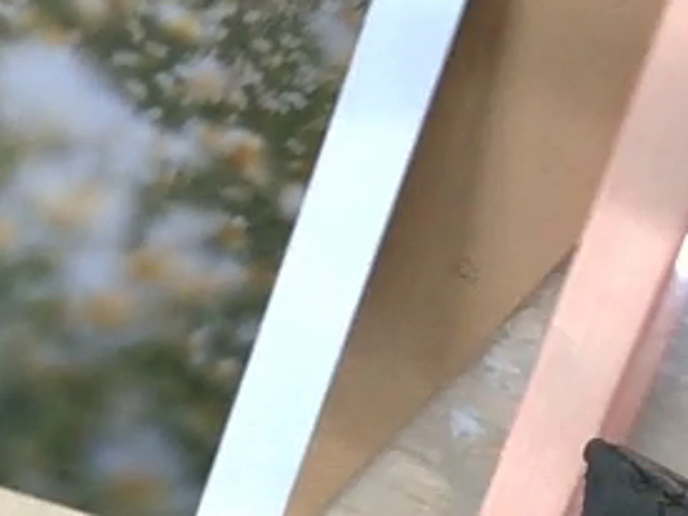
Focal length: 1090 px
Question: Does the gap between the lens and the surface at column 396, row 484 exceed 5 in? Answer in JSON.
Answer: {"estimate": true}

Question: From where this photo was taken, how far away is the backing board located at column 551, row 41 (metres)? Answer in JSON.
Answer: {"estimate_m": 0.213}

